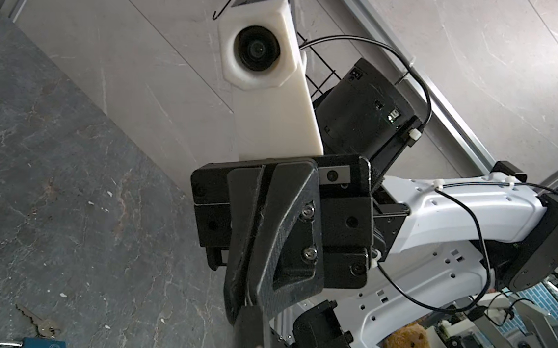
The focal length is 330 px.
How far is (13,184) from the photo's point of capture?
368mm

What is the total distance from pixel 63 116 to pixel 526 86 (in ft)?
2.74

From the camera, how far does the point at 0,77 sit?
47.7 centimetres

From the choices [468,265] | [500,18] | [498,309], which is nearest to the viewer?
[468,265]

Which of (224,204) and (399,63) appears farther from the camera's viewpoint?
(399,63)

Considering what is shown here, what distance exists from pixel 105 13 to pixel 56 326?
22.96 inches

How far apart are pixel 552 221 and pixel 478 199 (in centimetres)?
8.3

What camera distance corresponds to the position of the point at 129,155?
613mm

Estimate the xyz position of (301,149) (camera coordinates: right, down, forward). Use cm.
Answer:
(1.2, -1.2, 19.1)

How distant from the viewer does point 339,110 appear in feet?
0.81

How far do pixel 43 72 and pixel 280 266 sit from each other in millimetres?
625

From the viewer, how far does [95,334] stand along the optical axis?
322 millimetres

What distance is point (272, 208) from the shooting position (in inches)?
5.66

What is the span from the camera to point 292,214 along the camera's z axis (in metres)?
0.14

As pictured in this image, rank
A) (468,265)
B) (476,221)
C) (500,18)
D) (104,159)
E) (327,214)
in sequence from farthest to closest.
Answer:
(500,18) → (104,159) → (468,265) → (476,221) → (327,214)

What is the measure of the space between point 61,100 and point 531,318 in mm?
1015

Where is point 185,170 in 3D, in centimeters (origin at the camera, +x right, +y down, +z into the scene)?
(-21.4, -0.7, 73.1)

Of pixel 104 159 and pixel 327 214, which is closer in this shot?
pixel 327 214

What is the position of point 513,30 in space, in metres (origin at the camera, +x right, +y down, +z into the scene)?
(0.416, -0.238, 0.644)

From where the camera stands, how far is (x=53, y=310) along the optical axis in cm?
30.6

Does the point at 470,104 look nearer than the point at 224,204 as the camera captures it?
No

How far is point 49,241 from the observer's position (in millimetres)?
354

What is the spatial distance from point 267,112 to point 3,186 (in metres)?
0.36
